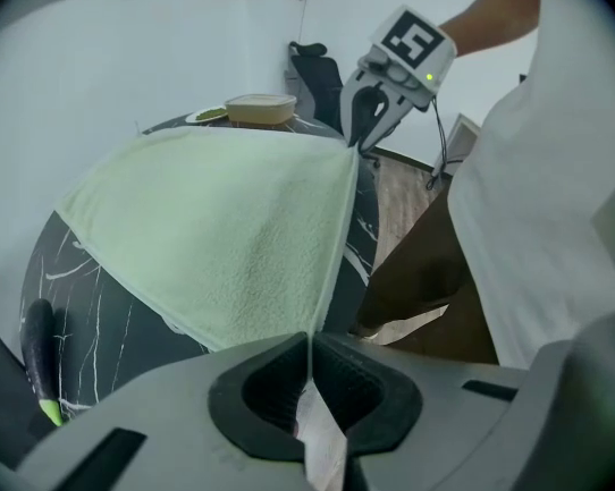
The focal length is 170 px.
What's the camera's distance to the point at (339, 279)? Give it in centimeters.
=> about 15.0 centimeters
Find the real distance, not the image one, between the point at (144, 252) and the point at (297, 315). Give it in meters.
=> about 0.170 meters
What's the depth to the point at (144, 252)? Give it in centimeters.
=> about 13.8 centimeters
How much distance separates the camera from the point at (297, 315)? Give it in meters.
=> about 0.122 meters
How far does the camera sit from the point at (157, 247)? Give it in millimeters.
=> about 140 millimeters
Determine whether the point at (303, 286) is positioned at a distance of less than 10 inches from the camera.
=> yes
